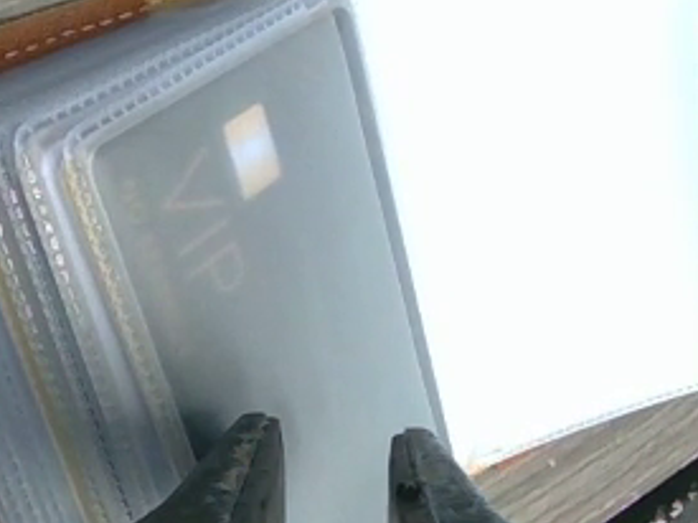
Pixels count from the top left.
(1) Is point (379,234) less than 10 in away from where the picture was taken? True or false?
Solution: true
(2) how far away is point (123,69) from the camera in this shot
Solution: 134 mm
